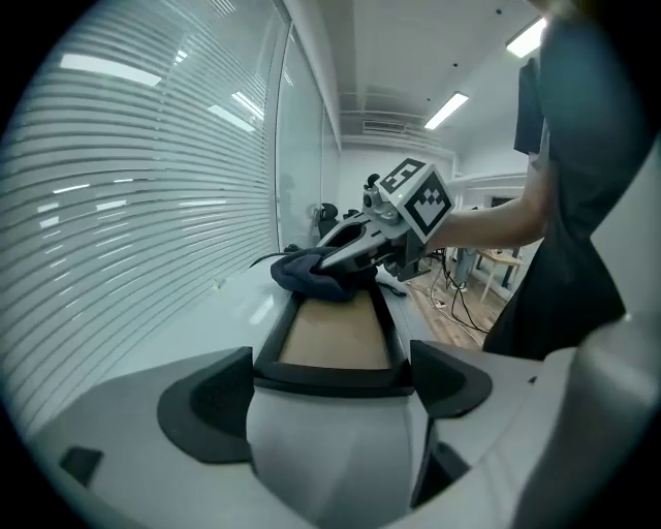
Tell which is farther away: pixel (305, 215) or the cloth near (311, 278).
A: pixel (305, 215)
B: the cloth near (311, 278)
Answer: A
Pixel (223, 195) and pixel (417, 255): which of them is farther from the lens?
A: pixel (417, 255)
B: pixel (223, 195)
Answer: B
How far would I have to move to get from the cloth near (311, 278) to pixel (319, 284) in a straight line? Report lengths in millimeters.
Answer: 12 mm
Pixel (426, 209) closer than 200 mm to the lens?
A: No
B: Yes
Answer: B
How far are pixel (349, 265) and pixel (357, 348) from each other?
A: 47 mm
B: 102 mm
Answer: B
